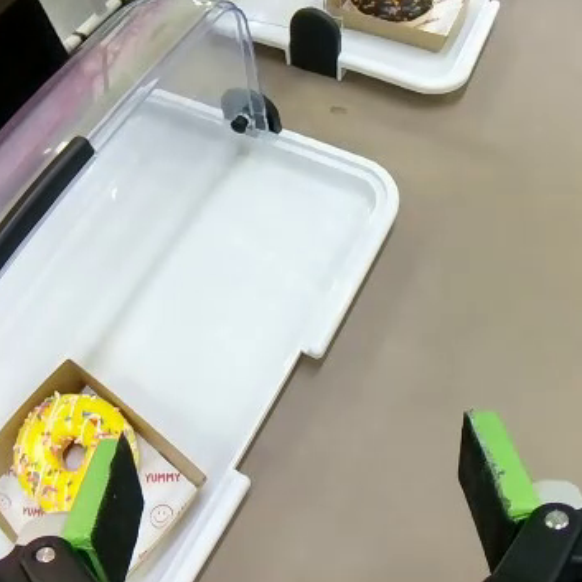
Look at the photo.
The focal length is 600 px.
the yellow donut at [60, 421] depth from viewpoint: 39.4cm
